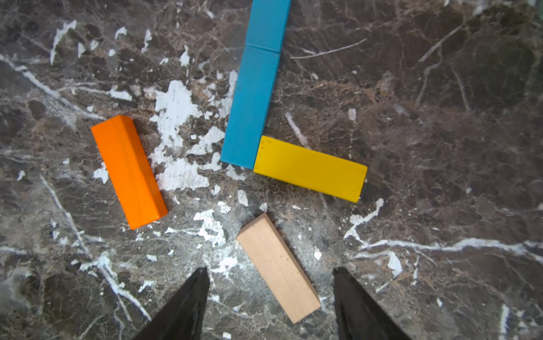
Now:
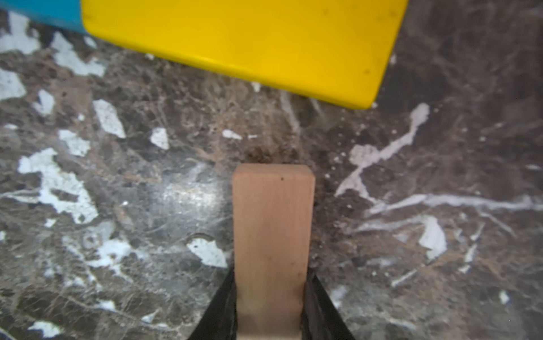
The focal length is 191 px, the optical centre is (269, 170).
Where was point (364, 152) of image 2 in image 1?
[356, 218]
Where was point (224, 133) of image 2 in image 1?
[293, 206]
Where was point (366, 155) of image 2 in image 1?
[357, 219]
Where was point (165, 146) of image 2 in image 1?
[265, 210]
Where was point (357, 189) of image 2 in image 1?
[354, 236]
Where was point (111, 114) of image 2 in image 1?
[244, 195]
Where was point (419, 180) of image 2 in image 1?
[383, 232]
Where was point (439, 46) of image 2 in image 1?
[384, 176]
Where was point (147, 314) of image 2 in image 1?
[236, 305]
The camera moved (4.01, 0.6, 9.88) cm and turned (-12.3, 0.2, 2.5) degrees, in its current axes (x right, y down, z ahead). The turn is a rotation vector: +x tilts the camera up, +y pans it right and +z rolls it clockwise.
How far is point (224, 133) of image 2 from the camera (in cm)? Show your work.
Match in image 1: (293, 206)
Lens distortion: small
Without the rotation = (293, 206) rotated by (12.3, -0.2, -2.5) degrees = (293, 164)
Shift in x = 293 - 224 = 69 px
Pixels from centre = 293 - 269 = 24 px
Depth = (focal length * move right - pixels from centre * move ahead) / shift = (191 * 4.01 - 24 * 9.88) / 69 = (765.91 - 237.12) / 69 = 528.79 / 69 = 7.7 cm
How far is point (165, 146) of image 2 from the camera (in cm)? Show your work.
Match in image 1: (265, 210)
Lens distortion: small
Without the rotation = (265, 210) rotated by (12.3, -0.2, -2.5) degrees = (265, 169)
Shift in x = 265 - 165 = 100 px
Pixels from centre = 265 - 269 = -4 px
Depth = (focal length * move right - pixels from centre * move ahead) / shift = (191 * 4.01 - (-4) * 9.88) / 100 = (765.91 - (-39.52)) / 100 = 805.43 / 100 = 8.1 cm
